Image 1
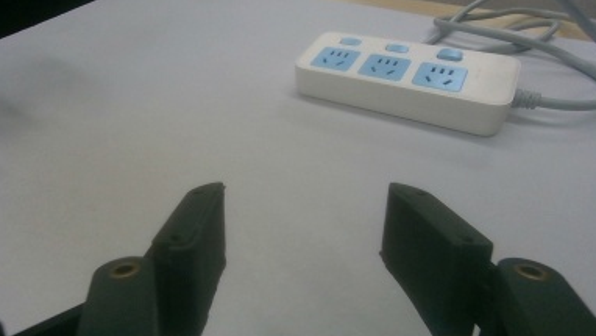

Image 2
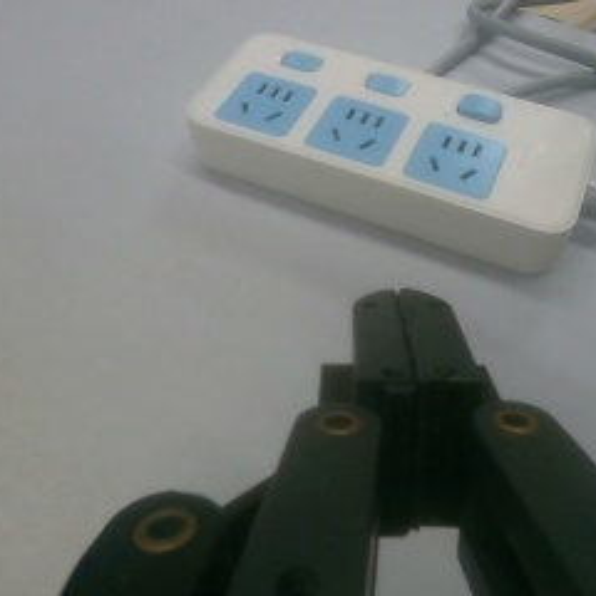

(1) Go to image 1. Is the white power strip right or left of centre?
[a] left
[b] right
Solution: b
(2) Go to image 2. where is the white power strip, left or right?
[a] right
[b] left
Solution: a
